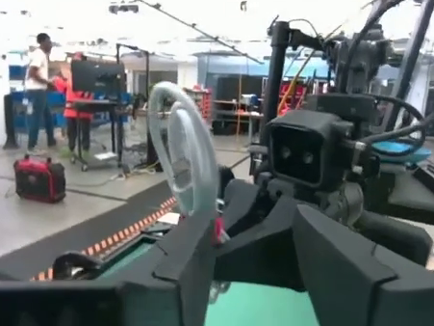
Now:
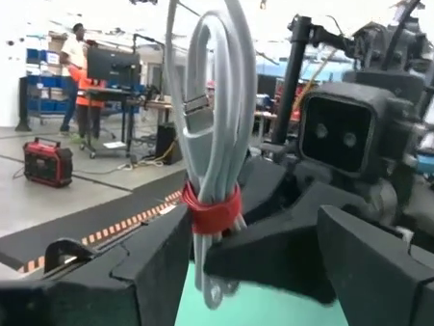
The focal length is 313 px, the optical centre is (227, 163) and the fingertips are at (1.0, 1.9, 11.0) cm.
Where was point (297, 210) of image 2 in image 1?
[268, 221]
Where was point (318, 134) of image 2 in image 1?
[283, 155]
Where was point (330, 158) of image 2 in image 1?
[296, 173]
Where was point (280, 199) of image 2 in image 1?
[258, 211]
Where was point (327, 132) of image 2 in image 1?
[290, 152]
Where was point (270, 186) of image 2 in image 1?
[248, 203]
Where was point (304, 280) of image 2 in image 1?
[280, 273]
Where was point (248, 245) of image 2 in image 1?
[231, 253]
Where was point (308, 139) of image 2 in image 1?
[277, 159]
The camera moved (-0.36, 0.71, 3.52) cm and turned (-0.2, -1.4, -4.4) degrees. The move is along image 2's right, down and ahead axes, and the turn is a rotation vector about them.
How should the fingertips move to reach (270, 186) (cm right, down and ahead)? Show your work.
In image 1: (248, 203)
Lens distortion: too large to triangulate
Depth ≈ 18.7 cm
Right of the camera = (x - centre x) · depth / focal length = (270 - 227) · 18.7 / 313 = 2.6 cm
Down from the camera = (y - centre y) · depth / focal length = (186 - 163) · 18.7 / 313 = 1.4 cm
From the fingertips = (right, down, depth) - fingertips = (2.6, 1.4, 18.7) - (1.0, 1.9, 11.0) = (1.6, -0.5, 7.7) cm
Between the fingers? no
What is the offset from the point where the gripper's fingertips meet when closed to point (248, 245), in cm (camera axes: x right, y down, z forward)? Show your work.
In image 1: (231, 253)
Lens distortion: too large to triangulate
Depth ≈ 13.7 cm
Right of the camera = (x - centre x) · depth / focal length = (248 - 227) · 13.7 / 313 = 0.9 cm
Down from the camera = (y - centre y) · depth / focal length = (245 - 163) · 13.7 / 313 = 3.6 cm
From the fingertips = (right, down, depth) - fingertips = (0.9, 3.6, 13.7) - (1.0, 1.9, 11.0) = (-0.1, 1.7, 2.7) cm
Between the fingers? no
